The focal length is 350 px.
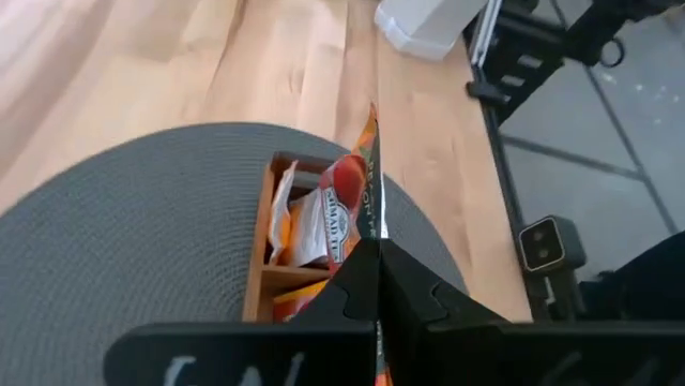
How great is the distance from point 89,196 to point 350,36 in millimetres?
359

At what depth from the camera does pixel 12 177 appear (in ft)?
0.831

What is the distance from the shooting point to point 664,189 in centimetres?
204.4

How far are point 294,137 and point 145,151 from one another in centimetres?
13.2

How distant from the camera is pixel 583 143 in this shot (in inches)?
80.83

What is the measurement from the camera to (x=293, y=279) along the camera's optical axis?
0.229 meters

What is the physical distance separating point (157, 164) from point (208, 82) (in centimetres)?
11.2

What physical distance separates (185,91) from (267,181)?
0.528ft

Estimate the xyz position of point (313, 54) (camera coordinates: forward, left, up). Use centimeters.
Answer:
(42.5, 4.0, 17.4)

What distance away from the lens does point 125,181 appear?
274 millimetres

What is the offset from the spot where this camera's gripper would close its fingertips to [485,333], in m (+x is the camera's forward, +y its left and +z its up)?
(-0.070, -0.006, 0.003)

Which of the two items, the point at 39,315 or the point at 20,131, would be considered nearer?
the point at 39,315

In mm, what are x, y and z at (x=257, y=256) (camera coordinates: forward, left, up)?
(230, 58, -40)

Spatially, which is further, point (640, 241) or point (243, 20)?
point (640, 241)

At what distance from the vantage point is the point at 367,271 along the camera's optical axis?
0.080 metres

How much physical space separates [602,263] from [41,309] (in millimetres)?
1950

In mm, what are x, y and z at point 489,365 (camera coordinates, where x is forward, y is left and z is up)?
(38, -16, -19)

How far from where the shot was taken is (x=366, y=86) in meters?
0.422

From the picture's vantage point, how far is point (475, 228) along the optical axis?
0.355 metres

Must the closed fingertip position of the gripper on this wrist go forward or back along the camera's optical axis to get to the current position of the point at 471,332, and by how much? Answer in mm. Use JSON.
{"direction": "back", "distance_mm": 67}

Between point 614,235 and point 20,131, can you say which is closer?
point 20,131

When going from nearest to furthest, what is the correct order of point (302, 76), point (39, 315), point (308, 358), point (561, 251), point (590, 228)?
point (308, 358) → point (39, 315) → point (561, 251) → point (302, 76) → point (590, 228)

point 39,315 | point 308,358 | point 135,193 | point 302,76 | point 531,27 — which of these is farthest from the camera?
point 531,27

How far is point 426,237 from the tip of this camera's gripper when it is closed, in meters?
0.232

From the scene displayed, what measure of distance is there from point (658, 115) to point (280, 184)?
3330 millimetres

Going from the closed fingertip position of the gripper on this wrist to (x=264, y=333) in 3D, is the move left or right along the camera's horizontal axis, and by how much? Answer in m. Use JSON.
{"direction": "left", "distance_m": 0.018}

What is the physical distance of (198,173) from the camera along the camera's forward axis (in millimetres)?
296
